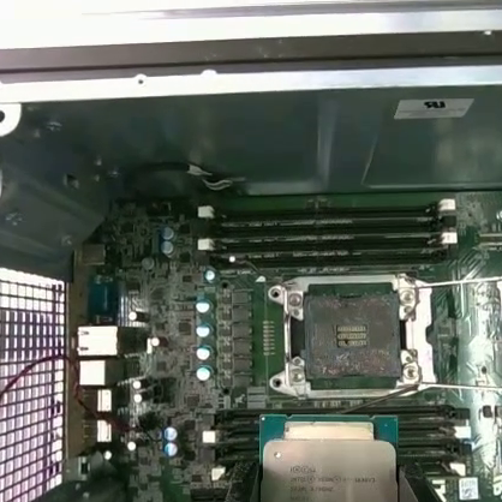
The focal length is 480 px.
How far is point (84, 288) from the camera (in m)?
0.288
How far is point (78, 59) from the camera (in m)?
0.159
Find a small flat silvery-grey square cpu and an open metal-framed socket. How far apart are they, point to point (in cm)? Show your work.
Small flat silvery-grey square cpu: pixel (328, 486), depth ≈ 15.0 cm
Open metal-framed socket: pixel (347, 335), depth ≈ 29.7 cm
Offset in the image plane ≈ 4.1 cm
Depth offset = 29.7 - 15.0 = 14.7 cm
Straight-line distance = sqrt(offset in the image plane^2 + depth offset^2) = sqrt(4.1^2 + 14.7^2) = 15.3 cm
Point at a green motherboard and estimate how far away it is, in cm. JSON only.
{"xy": [482, 449], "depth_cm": 29.2}
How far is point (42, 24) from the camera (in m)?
0.162
